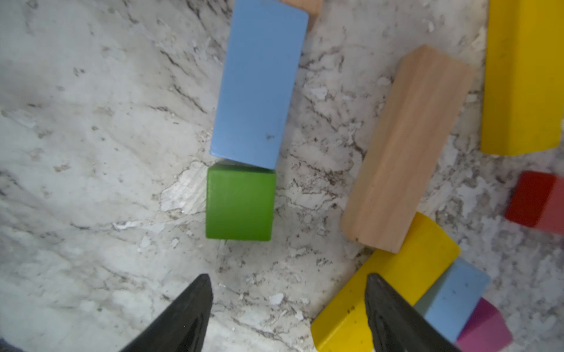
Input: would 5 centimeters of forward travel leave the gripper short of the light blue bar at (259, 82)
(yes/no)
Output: no
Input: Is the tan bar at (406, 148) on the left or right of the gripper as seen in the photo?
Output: right
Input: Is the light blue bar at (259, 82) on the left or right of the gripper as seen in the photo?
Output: left
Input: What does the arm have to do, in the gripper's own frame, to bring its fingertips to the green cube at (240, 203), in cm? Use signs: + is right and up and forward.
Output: (-2, +4, +1)
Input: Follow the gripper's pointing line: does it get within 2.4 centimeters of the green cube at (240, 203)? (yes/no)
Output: no
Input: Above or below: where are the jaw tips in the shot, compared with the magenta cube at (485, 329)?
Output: above
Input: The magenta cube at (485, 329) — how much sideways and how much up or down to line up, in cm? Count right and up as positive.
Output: (+12, -4)
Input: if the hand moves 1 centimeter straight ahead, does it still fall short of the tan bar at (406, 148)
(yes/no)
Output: yes
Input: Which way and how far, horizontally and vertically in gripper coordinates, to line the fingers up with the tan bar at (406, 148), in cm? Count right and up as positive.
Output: (+6, +6)
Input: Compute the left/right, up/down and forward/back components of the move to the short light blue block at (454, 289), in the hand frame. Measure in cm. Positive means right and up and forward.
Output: (+10, -2, +1)
